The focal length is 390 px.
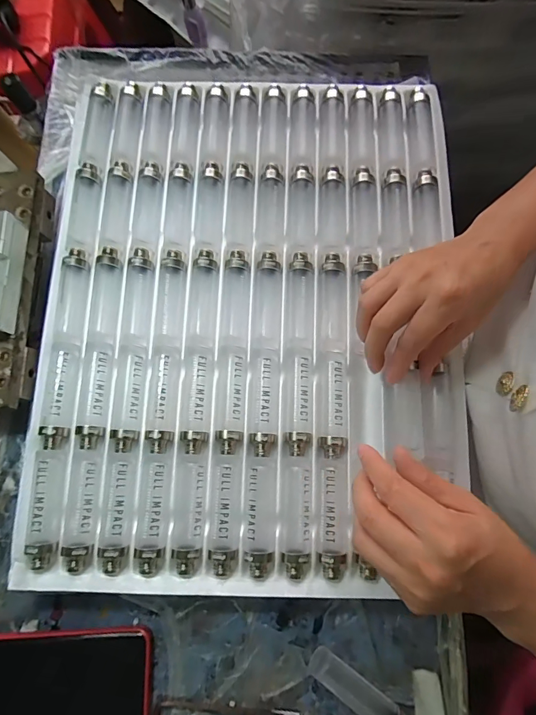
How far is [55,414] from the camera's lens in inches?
12.13

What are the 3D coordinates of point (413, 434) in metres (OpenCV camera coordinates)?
(0.110, 0.059, 0.290)

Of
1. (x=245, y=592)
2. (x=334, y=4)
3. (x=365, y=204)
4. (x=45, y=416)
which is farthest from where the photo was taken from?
(x=334, y=4)

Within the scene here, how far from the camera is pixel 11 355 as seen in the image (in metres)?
0.304

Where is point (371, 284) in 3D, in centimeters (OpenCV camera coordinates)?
(7.4, -5.2, 28.1)

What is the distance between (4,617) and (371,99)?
53.7 cm

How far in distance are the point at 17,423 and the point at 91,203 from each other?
0.668ft

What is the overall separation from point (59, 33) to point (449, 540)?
3.236 feet

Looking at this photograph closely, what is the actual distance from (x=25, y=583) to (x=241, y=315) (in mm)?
254

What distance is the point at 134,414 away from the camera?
30.7 centimetres

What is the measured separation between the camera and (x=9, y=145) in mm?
459

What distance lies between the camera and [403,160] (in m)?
0.356

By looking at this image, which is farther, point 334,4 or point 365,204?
point 334,4

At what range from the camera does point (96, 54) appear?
427 mm

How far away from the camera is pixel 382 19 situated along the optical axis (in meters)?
0.465

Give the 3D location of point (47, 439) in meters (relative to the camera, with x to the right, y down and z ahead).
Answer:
(-0.168, 0.063, 0.303)

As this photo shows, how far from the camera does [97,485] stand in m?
0.297

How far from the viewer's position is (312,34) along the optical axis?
1.523 feet

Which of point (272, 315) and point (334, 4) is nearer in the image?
point (272, 315)

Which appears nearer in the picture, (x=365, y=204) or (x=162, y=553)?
(x=162, y=553)

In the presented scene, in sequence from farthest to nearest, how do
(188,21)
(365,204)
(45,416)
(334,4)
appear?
(188,21) > (334,4) > (365,204) > (45,416)

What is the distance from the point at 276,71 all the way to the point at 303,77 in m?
0.029

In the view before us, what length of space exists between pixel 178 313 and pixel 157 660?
27.4 cm
